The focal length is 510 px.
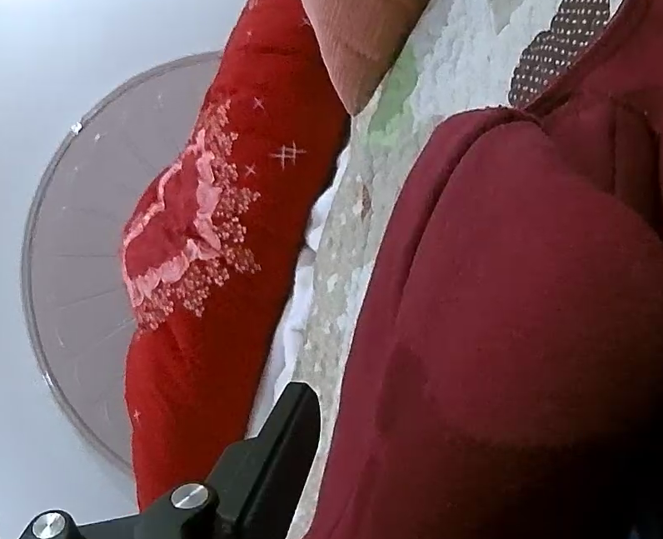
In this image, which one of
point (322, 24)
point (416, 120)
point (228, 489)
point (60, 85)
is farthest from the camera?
point (60, 85)

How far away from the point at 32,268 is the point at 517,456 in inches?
62.76

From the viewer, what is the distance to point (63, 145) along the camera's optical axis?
1.48 meters

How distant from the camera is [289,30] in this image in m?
0.59

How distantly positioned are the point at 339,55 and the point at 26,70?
163.7 centimetres

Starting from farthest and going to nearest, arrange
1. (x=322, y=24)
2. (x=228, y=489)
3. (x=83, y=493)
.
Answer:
1. (x=83, y=493)
2. (x=322, y=24)
3. (x=228, y=489)

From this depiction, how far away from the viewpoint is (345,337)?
0.39 m

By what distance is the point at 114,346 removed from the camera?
1381 mm

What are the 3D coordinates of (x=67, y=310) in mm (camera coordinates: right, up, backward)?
(-785, -118, -1362)

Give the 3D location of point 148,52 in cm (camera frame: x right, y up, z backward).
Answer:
(-69.7, 76.6, -166.7)

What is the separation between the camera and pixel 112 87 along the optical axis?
1.59 meters

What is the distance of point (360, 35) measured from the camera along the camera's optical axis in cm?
38.1

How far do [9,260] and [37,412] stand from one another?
1.488 feet

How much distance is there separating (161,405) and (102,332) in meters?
0.93

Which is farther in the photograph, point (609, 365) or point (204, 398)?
point (204, 398)

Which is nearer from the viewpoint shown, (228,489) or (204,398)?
(228,489)

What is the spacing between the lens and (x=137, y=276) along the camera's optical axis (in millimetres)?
664

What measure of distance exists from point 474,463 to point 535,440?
0.01m

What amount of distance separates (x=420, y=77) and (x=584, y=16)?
0.18 metres

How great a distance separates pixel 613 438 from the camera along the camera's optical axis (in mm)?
63

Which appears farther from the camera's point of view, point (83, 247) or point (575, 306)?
point (83, 247)

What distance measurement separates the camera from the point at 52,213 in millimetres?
1411

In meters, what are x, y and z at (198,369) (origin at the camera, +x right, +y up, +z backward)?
(-0.154, -0.111, -0.563)
